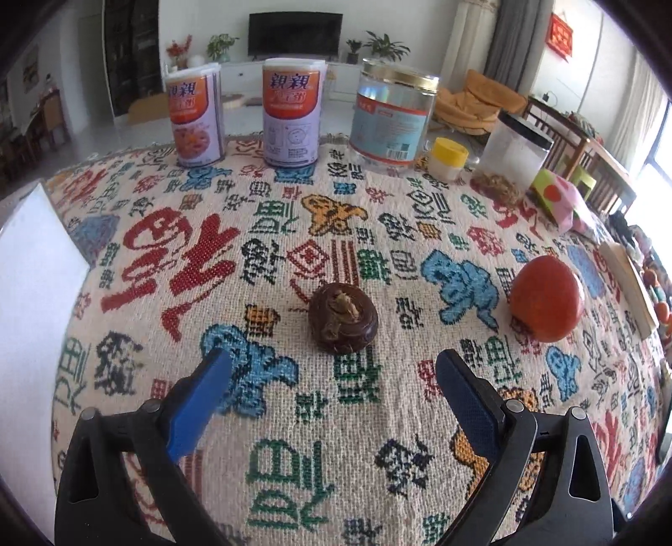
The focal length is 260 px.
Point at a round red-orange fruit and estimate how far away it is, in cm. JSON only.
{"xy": [547, 298], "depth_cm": 13.4}
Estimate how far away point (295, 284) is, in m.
0.17
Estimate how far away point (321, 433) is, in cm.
12.0
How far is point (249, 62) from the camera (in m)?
1.70
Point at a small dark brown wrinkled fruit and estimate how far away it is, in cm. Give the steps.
Pixel: (341, 313)
Endpoints: (343, 283), (343, 354)
Span in the image = 354 − 283 = 71 px
Actual span ≈ 4.2 cm
Distance = focal length × actual span ÷ span in the image = 260 × 4.2 ÷ 71 = 15.4 cm
